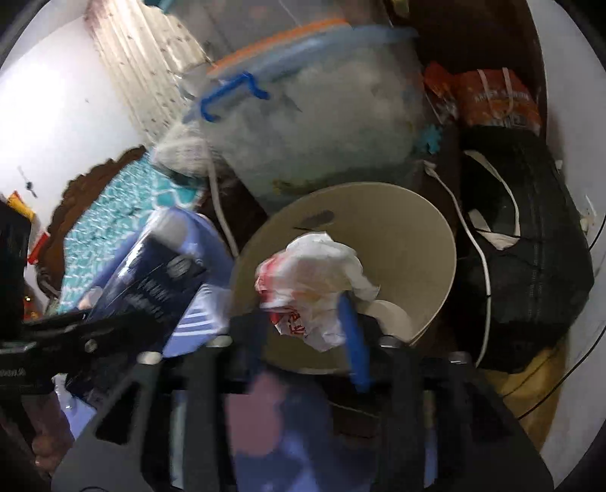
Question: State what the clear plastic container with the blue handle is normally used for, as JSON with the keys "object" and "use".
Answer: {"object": "clear plastic container", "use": "storing things"}

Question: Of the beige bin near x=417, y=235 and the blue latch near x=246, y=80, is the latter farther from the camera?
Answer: Yes.

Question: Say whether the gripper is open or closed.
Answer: Open, with its fingers apart

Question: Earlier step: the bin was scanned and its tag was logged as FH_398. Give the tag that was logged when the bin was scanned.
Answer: The bin's tag was logged as FH_398.

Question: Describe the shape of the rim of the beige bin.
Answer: The rim of the beige bin is round.

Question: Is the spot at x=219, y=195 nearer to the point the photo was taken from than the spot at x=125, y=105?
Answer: Yes.

